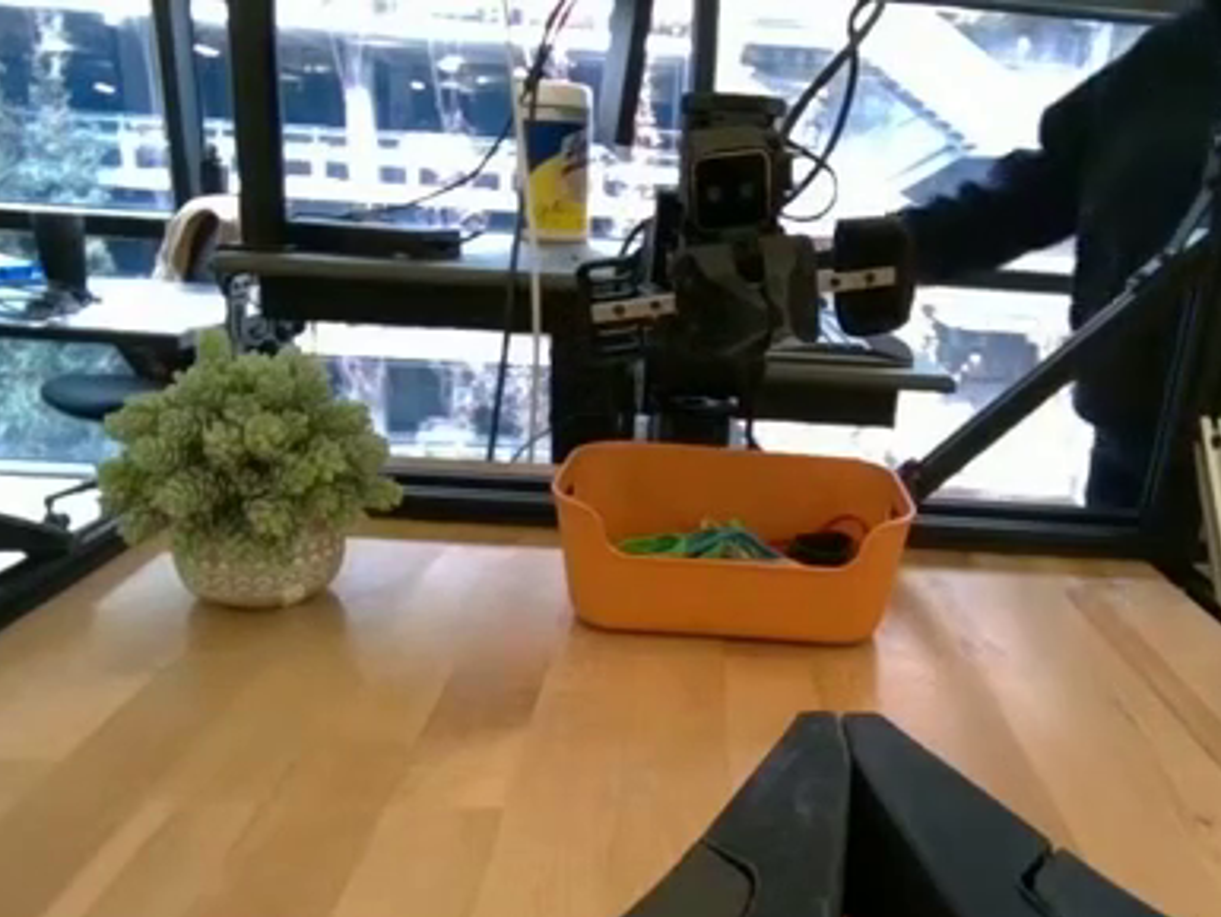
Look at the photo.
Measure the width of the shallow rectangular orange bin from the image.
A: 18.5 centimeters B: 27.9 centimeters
A
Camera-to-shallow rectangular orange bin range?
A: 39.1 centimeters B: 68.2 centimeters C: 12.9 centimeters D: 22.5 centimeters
B
